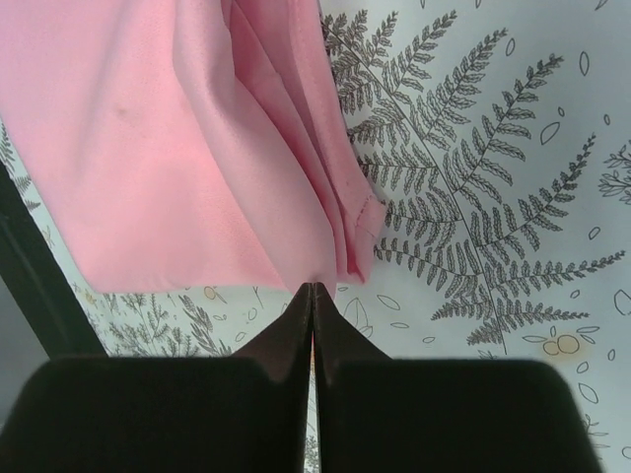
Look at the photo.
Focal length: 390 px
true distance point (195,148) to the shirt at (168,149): 1.5 cm
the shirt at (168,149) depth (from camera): 17.1 cm
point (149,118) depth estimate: 16.7 cm
